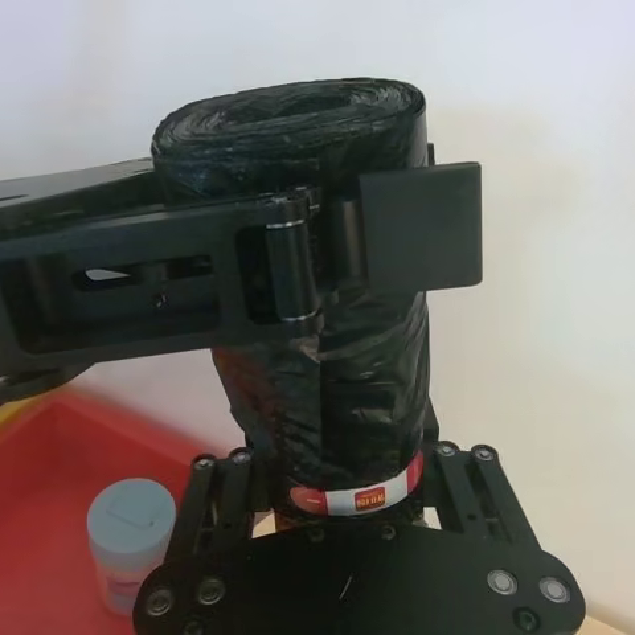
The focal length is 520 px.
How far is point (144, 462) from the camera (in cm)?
37.3
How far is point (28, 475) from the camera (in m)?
0.384
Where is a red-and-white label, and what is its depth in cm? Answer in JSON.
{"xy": [351, 498], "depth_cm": 13.3}
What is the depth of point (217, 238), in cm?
7.8
